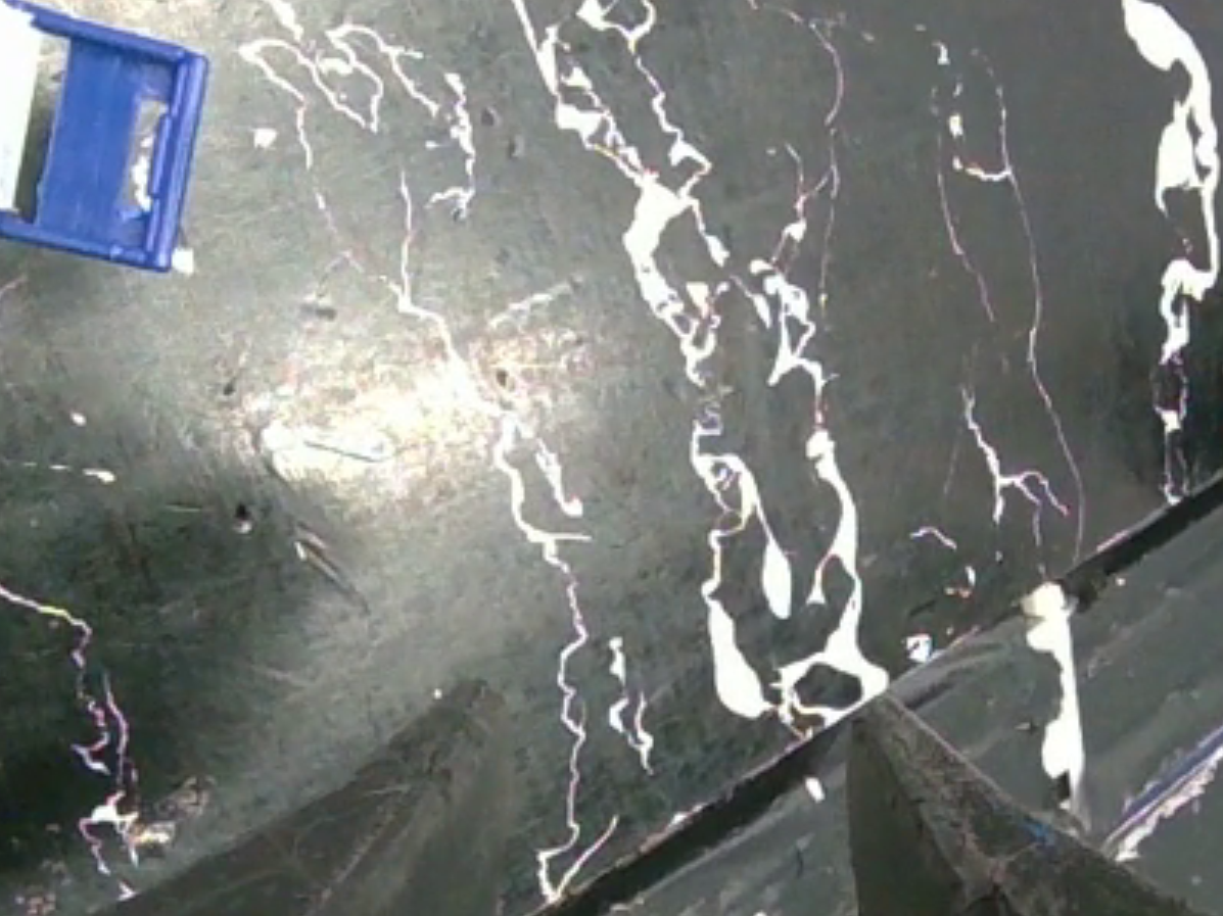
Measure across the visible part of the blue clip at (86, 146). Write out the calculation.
Actual span ≈ 2.6 cm
Edges: (65, 249), (112, 30)
Span in pixels = √((112 - 65)² + (249 - 30)²) = 224 px
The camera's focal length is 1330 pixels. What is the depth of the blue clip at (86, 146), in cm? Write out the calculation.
Distance = focal length · actual span / span in pixels = 1330 · 2.6 / 224 = 15.4 cm
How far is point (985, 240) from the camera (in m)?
0.271
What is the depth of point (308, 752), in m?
0.209
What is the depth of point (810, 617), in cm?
26.3
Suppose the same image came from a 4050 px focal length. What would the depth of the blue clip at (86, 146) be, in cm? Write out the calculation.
Distance = focal length · actual span / span in pixels = 4050 · 2.6 / 224 = 47.0 cm
